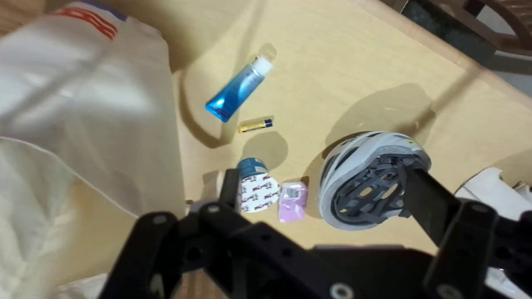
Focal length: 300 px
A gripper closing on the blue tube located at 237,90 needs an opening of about 42 mm.
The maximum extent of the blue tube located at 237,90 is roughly 142 mm.
